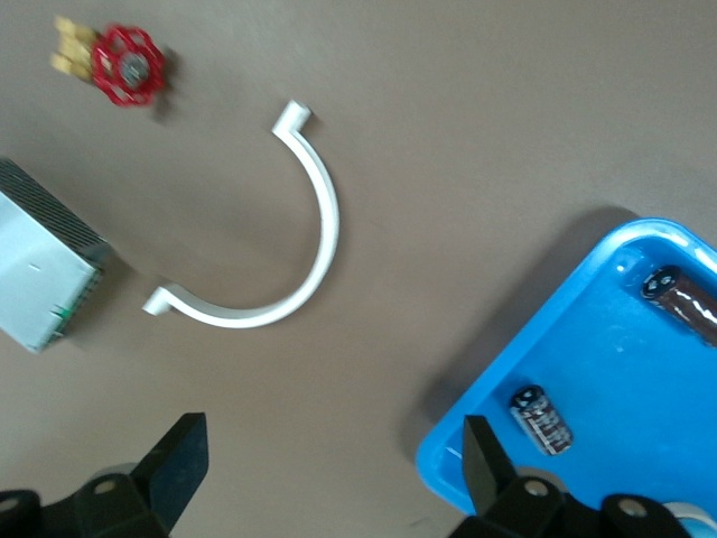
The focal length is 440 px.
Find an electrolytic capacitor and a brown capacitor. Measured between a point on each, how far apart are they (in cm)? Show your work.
Electrolytic capacitor: at (533, 411), depth ≈ 31.9 cm
Brown capacitor: at (668, 288), depth ≈ 29.1 cm
Difference across the image ≈ 12.2 cm
Depth difference = 31.9 - 29.1 = 2.8 cm
Distance = sqrt(difference across the image^2 + depth difference^2) = sqrt(12.2^2 + 2.8^2) = 12.5 cm
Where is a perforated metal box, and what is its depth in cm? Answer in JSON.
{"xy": [53, 257], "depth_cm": 32.0}
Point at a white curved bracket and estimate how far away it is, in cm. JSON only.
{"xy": [170, 296], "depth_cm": 33.3}
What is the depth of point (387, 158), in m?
0.314
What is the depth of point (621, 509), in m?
0.095
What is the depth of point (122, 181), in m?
0.339
